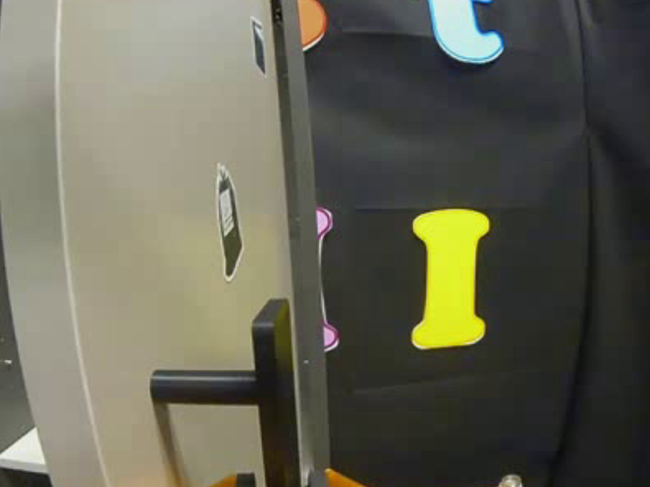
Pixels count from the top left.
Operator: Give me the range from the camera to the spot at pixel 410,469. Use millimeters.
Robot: About 1019 mm.
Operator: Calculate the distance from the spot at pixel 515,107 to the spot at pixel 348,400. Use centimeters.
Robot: Roughly 72.7 cm in a straight line.
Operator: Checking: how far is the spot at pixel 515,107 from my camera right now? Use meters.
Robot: I'd estimate 0.986 m.
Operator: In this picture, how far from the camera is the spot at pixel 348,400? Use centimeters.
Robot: The spot at pixel 348,400 sits about 99.2 cm away.
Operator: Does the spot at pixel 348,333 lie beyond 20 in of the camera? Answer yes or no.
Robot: yes
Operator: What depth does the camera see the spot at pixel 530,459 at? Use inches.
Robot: Somewhere near 41.1 in.
